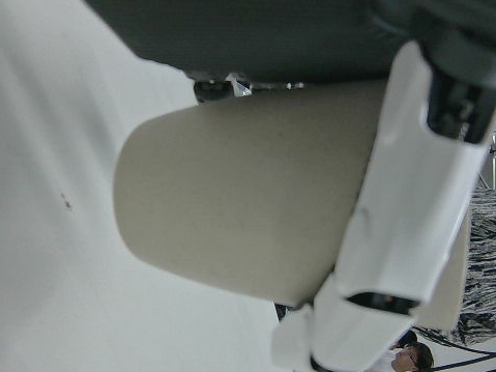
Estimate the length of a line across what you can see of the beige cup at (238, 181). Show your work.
True size ≈ 5.6 cm
Edge pixels: (212, 285), (260, 94)
Size in the image = sqrt((260 - 212)^2 + (285 - 94)^2) = 197 px
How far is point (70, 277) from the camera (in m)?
0.247
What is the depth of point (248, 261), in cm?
12.6
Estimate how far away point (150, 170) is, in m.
0.138
